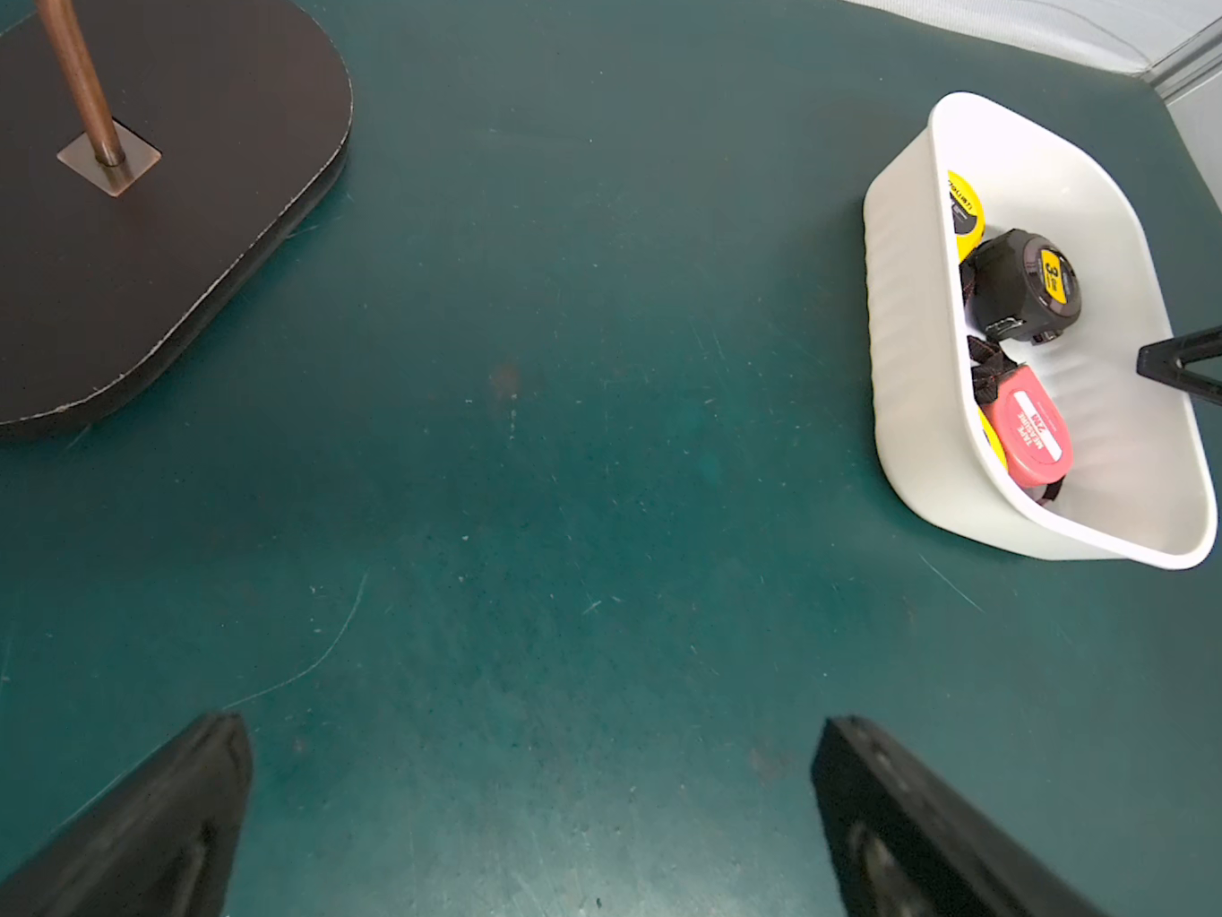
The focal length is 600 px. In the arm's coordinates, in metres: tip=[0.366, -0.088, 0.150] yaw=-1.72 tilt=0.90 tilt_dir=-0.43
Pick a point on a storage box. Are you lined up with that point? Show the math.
Storage box: pixel (904, 376)
Where the gripper would land if lowered straight down: (413, 708)
Error right in the picture ≈ 0.234 m
Error up in the picture ≈ 0.140 m
Picture right, in the arm's axes = (cos(yaw), sin(yaw)) = (cos(-1.72), sin(-1.72)) = (-0.149, -0.989)
Picture up, in the arm's axes = (-sin(yaw), cos(yaw)) = (0.989, -0.149)
Move = error right · picture right + error up · picture up = 0.234 · (-0.149, -0.989) + 0.140 · (0.989, -0.149) = (0.104, -0.252) m
New position = tip + move = (0.366, -0.088) + (0.104, -0.252) = (0.470, -0.340) m
Distance to move = √(0.104² + (-0.252)²) = 0.273 m
Lined up (within 0.02 m)? 0.273 ≥ 0.02, so no
